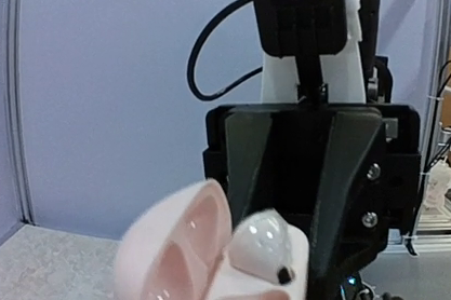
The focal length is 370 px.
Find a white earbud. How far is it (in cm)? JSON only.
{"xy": [260, 251], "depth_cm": 7.5}
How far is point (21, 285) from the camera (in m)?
0.565
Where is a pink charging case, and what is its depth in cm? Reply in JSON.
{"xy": [183, 298], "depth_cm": 6.7}
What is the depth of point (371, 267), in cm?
78.1
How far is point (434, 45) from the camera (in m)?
0.777
